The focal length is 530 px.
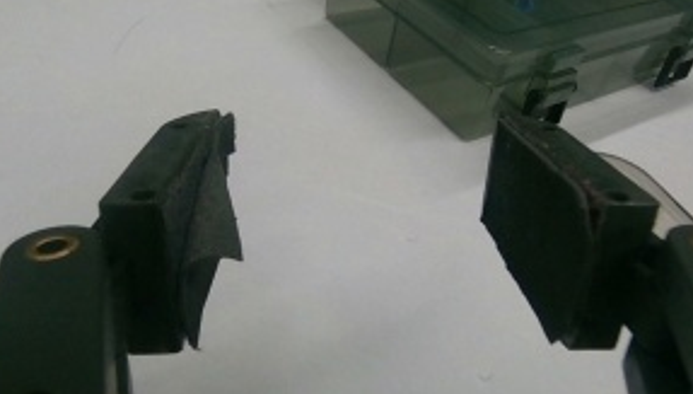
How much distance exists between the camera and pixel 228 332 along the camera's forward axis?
0.156 meters

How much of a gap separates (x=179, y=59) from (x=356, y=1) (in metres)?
0.095

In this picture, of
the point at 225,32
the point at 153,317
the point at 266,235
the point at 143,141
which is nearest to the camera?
the point at 153,317

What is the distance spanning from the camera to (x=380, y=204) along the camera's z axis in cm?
20.4

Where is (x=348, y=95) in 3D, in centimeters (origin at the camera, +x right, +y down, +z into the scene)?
(0.1, -4.9, 25.3)

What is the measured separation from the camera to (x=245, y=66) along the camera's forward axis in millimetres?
257

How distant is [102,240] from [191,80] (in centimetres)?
18.0

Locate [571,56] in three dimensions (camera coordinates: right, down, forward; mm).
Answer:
(98, -61, 230)

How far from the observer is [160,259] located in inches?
3.03

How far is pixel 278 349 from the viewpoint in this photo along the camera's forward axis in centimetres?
15.5

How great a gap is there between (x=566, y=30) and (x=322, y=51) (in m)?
0.119

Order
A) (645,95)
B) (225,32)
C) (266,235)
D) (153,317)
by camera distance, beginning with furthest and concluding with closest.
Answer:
(645,95)
(225,32)
(266,235)
(153,317)

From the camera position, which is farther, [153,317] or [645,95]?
[645,95]

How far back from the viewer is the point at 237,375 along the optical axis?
0.484 feet

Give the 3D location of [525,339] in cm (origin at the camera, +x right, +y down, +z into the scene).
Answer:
(5.8, 4.6, 17.2)

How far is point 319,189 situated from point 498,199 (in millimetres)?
105

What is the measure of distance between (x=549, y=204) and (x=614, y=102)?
0.771 feet

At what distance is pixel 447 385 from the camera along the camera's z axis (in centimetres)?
15.6

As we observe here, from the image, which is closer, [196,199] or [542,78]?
[196,199]

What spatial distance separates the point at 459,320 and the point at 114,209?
0.127 meters

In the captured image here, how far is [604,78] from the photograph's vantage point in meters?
0.276

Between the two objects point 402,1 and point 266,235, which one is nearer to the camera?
point 266,235

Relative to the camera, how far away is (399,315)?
0.171 meters
